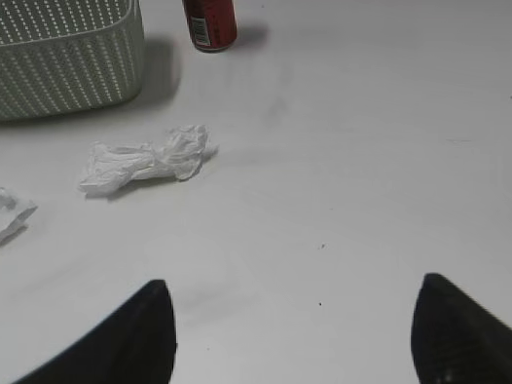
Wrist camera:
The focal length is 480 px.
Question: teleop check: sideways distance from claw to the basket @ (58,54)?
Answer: 20.3 centimeters left.

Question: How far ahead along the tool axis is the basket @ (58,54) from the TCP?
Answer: ~35.4 centimeters.

